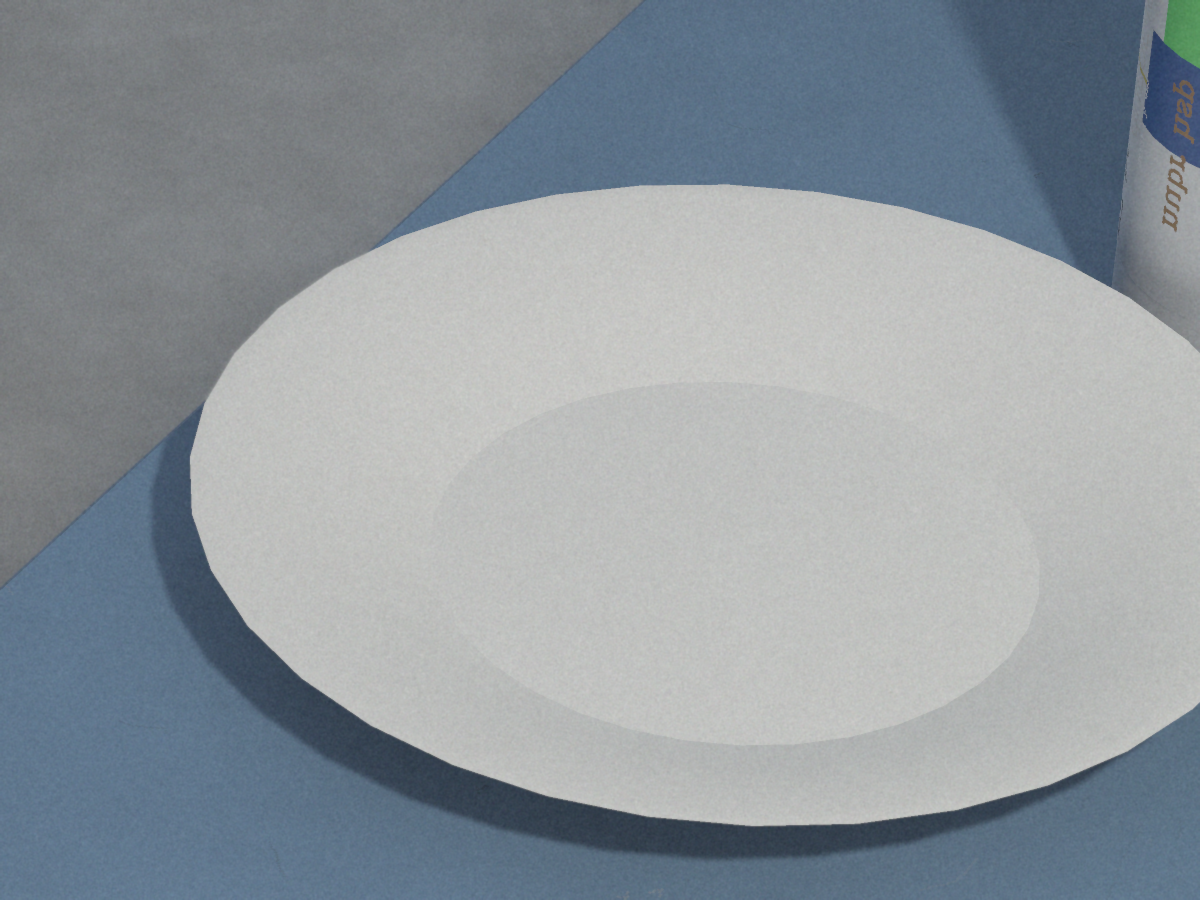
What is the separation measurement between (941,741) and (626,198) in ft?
0.450

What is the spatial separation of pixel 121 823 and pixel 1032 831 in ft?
0.427

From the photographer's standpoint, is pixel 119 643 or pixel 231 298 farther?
pixel 231 298

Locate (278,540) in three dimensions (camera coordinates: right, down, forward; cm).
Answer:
(-4.8, 1.3, 74.6)

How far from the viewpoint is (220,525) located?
742mm

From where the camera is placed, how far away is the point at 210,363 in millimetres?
2227

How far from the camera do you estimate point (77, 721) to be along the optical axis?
2.402ft

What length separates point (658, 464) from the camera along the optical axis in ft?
2.574

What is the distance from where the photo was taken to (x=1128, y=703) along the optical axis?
0.720m

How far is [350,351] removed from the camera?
78.8cm

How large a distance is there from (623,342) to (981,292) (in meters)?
0.058

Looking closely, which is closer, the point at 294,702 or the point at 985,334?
the point at 294,702

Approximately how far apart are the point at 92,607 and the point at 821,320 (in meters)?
0.132

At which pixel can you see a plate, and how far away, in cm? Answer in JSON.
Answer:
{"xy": [719, 504], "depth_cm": 77.7}

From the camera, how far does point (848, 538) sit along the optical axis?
77.1 centimetres

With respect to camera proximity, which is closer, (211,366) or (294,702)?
(294,702)

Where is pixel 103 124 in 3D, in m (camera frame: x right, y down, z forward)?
(-0.236, -0.155, 2.388)

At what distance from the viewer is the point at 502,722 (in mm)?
717
